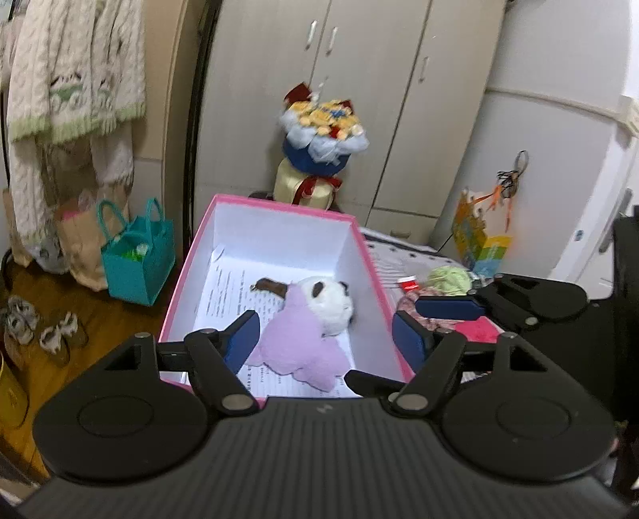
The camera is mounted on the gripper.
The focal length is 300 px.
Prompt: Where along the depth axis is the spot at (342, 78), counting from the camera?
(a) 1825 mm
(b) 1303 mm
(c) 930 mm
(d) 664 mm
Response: c

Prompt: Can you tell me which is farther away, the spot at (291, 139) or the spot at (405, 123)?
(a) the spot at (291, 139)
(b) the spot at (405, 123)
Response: b

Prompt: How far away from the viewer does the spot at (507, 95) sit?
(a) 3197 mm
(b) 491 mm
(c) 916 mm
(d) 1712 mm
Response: c

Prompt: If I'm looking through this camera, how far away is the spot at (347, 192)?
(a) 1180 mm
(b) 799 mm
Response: a

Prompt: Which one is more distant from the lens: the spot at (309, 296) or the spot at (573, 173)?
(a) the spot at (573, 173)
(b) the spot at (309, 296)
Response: a

